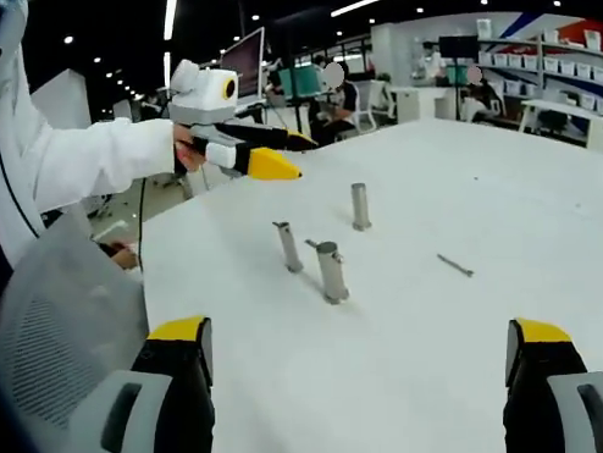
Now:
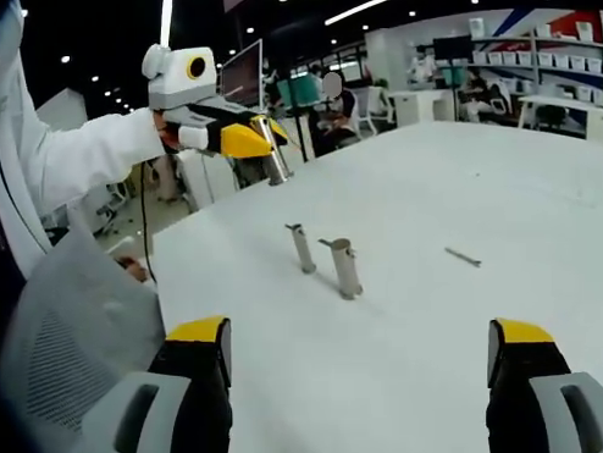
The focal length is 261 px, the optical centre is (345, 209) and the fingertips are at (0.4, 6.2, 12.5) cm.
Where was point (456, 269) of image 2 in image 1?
[447, 278]
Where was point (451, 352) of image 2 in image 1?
[436, 364]
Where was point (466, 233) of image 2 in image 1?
[460, 240]
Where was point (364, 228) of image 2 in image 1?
[356, 230]
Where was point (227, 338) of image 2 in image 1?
[208, 337]
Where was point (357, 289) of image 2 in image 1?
[342, 294]
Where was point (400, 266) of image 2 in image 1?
[390, 272]
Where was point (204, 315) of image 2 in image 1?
[186, 314]
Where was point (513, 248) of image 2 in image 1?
[508, 258]
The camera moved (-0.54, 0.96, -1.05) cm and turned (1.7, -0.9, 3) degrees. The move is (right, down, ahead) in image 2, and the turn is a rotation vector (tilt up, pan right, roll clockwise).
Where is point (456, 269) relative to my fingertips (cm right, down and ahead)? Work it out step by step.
Match in image 1: (447, 278)
Lens distortion: small
Corrected for the turn = (447, 278) rotated by (-1.7, 0.9, -3) degrees = (456, 281)
Parallax in y = 281 − 269 = 12 px
Pixels from centre = 281 − 209 = 72 px
Depth = (focal length × move down − pixels from centre × move ahead) ÷ parallax = (261 × 0.96 − 72 × (-1.05)) ÷ 12 = (250.56 − (-75.6)) ÷ 12 = 326.16 ÷ 12 = 27.2 cm
Right of the camera ≈ 12.6 cm
Down from the camera ≈ 6.9 cm
Offset = (right, down, depth) − fingertips = (12.6, 6.9, 27.2) − (0.4, 6.2, 12.5) = (12.2, 0.7, 14.7) cm
Would closing now pinch that exact spot? no
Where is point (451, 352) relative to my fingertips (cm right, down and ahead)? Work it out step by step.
Match in image 1: (436, 364)
Lens distortion: too large to triangulate
Depth by eye ≈ 18.2 cm
Right of the camera ≈ 8.8 cm
Down from the camera ≈ 12.0 cm
Offset = (right, down, depth) − fingertips = (8.8, 12.0, 18.2) − (0.4, 6.2, 12.5) = (8.4, 5.8, 5.7) cm
Would closing now pinch that exact spot? no
